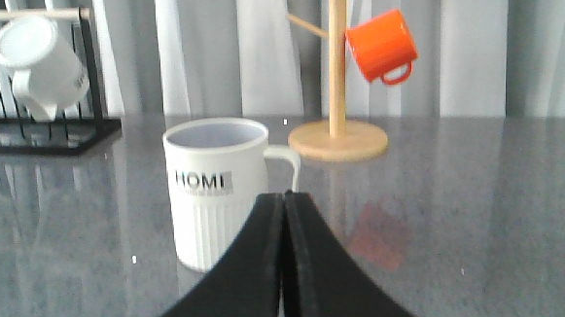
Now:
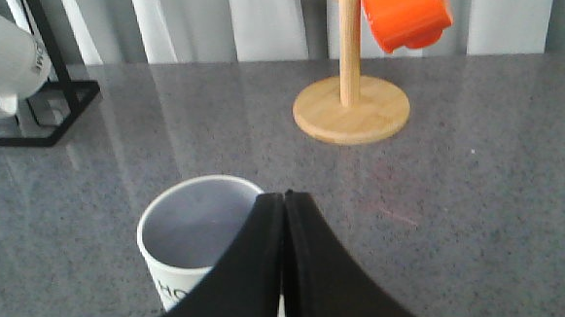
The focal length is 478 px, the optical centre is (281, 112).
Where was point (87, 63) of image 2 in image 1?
[110, 112]
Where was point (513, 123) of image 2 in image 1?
[475, 151]
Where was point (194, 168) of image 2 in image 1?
hidden
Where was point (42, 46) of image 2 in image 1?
[84, 70]
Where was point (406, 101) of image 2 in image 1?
[384, 135]
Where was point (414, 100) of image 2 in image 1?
[392, 140]
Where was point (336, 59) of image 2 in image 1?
[328, 115]
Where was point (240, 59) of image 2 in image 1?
[245, 113]
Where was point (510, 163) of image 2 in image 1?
[470, 172]
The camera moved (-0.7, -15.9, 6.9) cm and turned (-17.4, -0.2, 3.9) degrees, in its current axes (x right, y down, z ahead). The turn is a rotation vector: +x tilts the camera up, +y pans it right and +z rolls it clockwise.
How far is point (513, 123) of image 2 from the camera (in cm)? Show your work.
Same point in image 1: (475, 151)
Lens distortion: small
Without the rotation = (475, 151) rotated by (17.4, 0.2, -3.9) degrees = (479, -10)
Parallax in y = -10 - 123 = -133 px
Pixels from centre = -10 - 112 = -122 px
Depth = (focal length * move down - pixels from centre * move ahead) / parallax = (478 * (-15.9) - (-122) * 6.9) / (-133) = (-7600.2 - (-841.8)) / (-133) = -6758.4 / (-133) = 50.8 cm
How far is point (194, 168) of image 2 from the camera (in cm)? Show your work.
Same point in image 1: hidden, so can't triangulate
Estimated depth ~ 49.6 cm
